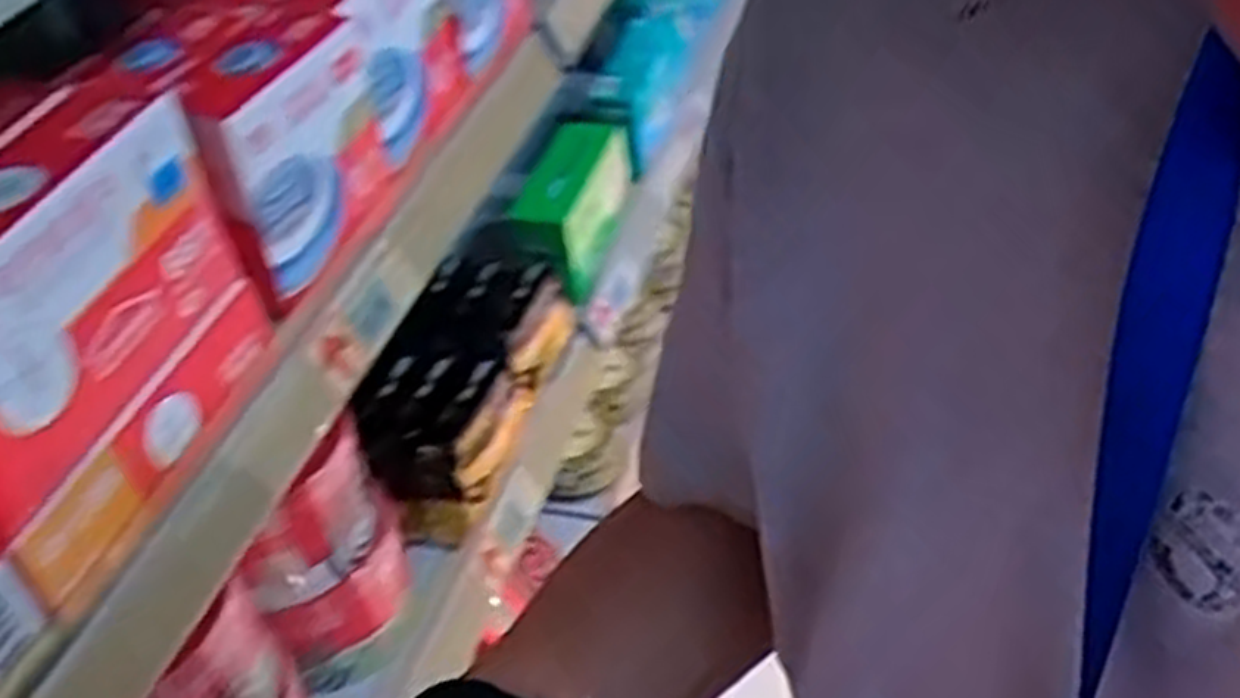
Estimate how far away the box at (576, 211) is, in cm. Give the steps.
Edge pixels: (628, 133), (563, 278)
Actual size ≈ 15.1 cm
Size in the image = √((628 - 563)² + (278 - 133)²) = 159 px
Focal length ≈ 1170 px
Distance = focal length × actual size / size in the image = 1170 × 15.1 / 159 = 111.1 cm
